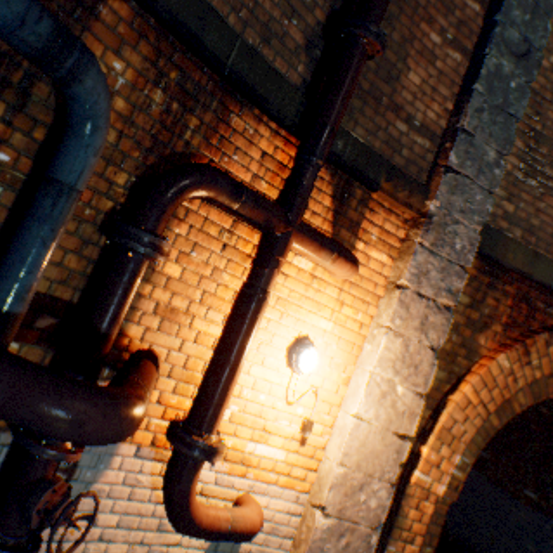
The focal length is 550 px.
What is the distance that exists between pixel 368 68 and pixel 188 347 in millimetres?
2702

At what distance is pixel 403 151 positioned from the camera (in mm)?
4983

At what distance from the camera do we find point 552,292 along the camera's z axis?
5941 millimetres

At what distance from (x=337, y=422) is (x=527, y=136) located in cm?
339

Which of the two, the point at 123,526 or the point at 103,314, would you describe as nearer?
the point at 103,314

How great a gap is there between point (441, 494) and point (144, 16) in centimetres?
476

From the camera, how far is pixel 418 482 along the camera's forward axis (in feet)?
17.6

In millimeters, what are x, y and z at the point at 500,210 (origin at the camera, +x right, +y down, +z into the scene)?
(2160, -693, 5668)

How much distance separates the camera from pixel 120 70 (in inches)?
115

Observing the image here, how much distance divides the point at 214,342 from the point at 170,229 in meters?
0.96

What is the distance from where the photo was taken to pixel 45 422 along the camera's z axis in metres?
2.01

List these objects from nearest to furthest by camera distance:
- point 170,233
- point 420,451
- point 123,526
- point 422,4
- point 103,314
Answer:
point 103,314, point 170,233, point 123,526, point 422,4, point 420,451

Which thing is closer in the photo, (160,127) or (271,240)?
(160,127)

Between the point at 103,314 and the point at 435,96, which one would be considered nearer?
the point at 103,314

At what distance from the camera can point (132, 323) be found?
11.7ft

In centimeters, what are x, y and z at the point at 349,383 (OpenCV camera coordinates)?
(59, 87, 506)

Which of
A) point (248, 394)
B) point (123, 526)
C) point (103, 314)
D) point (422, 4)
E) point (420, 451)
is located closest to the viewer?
point (103, 314)

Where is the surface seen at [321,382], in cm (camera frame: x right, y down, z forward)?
(34, 83, 489)

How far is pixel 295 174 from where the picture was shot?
12.5 feet

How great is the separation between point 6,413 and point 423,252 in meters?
3.83

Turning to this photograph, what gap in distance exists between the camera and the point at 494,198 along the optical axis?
5621 mm

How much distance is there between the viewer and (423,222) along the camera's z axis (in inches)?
196

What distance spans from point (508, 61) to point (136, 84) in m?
3.84
